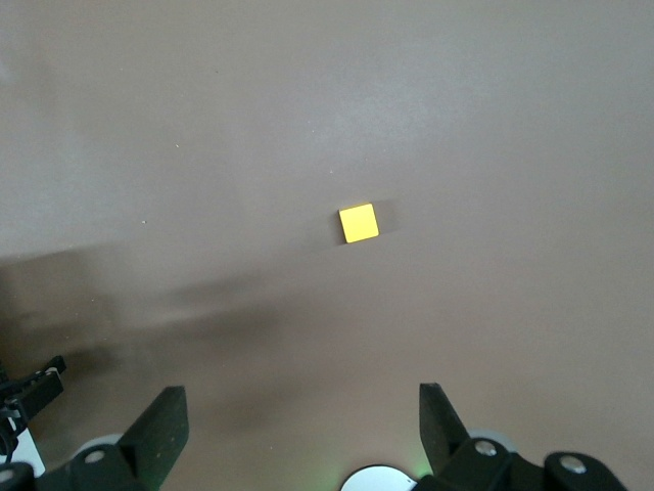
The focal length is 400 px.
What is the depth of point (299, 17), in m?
0.591
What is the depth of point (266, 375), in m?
0.692
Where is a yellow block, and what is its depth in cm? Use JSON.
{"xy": [358, 219], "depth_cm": 60.4}
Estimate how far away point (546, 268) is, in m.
0.658
